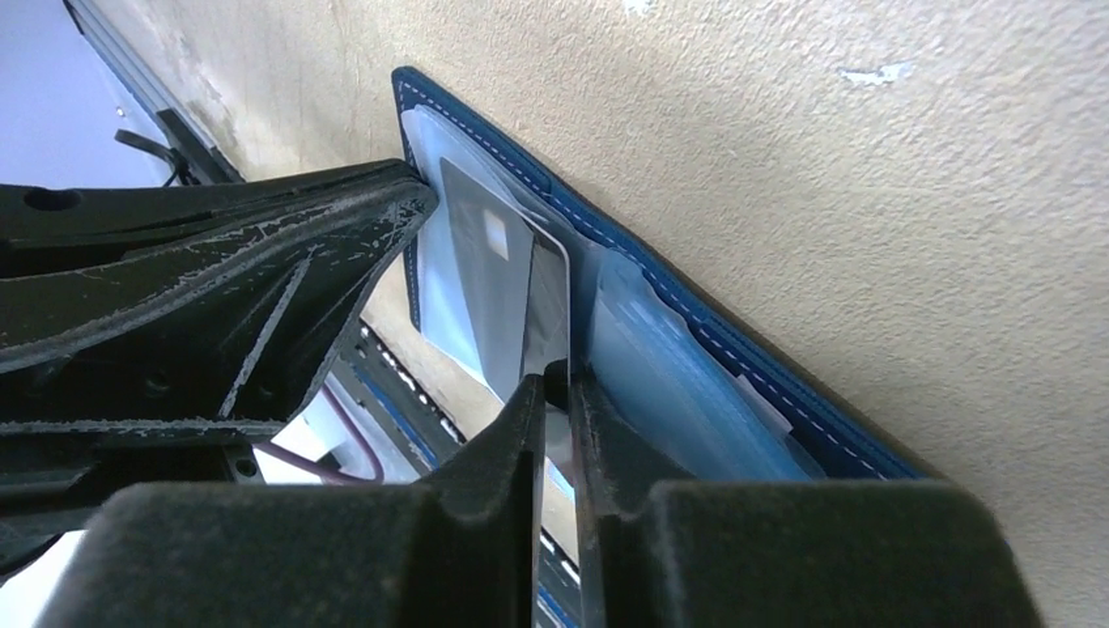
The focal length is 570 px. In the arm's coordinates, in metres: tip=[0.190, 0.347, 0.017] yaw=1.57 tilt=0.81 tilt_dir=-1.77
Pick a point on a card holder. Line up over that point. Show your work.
Card holder: at (849, 450)
Where the gripper would land: (582, 364)
Error right in the picture ≈ 0.066 m
Error up in the picture ≈ 0.032 m, ignoring height (the point only appears below the landing spot because of the viewpoint)
Picture right, in the arm's axes = (cos(yaw), sin(yaw)) = (cos(1.57), sin(1.57)) = (0.001, 1.000)
Picture up, in the arm's axes = (-sin(yaw), cos(yaw)) = (-1.000, 0.001)
Move = error right * picture right + error up * picture up = 0.066 * (0.001, 1.000) + 0.032 * (-1.000, 0.001) = (-0.032, 0.066) m
Goal = tip + move = (0.190, 0.347) + (-0.032, 0.066) = (0.158, 0.413) m
Length of the move = sqrt((-0.032)^2 + 0.066^2) = 0.073 m
Lined up before moving (within 0.02 m)? 0.073 >= 0.02, so no
